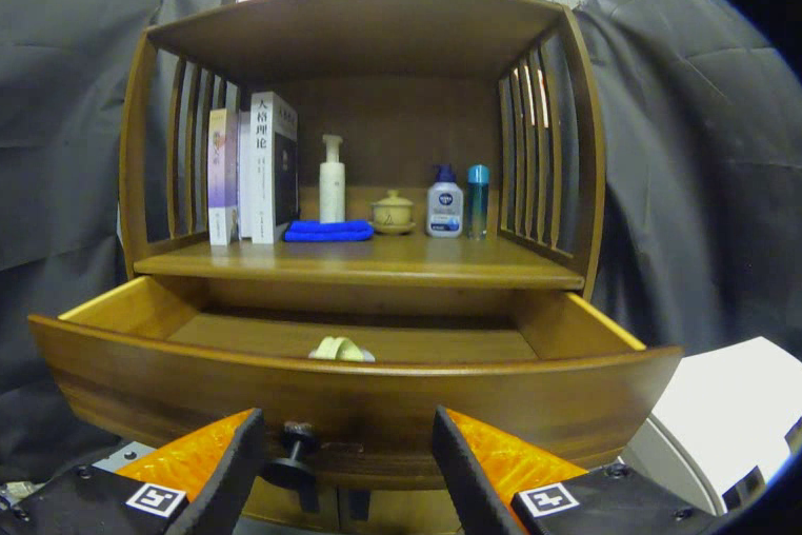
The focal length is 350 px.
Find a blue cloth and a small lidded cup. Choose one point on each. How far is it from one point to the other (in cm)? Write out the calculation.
Blue cloth: at (327, 228), depth ≈ 52.5 cm
Small lidded cup: at (393, 212), depth ≈ 56.7 cm
Difference in the image plane ≈ 11.2 cm
Depth difference = 56.7 − 52.5 = 4.2 cm
Straight-line distance = √(difference in the image plane² + depth difference²) = √(11.2² + 4.2²) = 12.0 cm
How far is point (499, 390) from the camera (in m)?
0.15
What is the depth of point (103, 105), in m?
0.70
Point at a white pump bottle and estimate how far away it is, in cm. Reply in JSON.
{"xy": [332, 179], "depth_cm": 55.4}
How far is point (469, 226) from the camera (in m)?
0.58
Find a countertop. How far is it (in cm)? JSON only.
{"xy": [412, 260], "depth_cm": 38.7}
